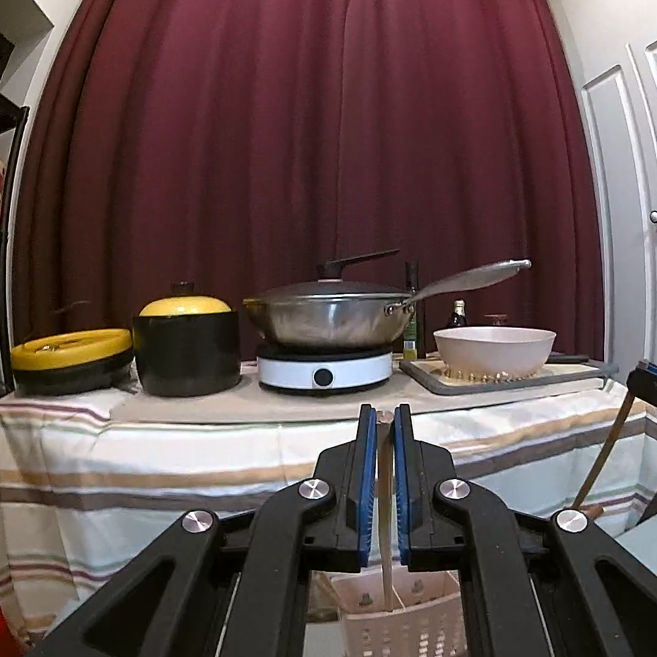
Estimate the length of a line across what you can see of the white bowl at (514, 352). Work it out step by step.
Physical size ≈ 20.2 cm
Opposite edges: (439, 351), (550, 351)
Size in pixels = 550 − 439 = 111 px
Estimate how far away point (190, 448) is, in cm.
45.4
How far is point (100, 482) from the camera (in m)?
0.390
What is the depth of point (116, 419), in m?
0.468
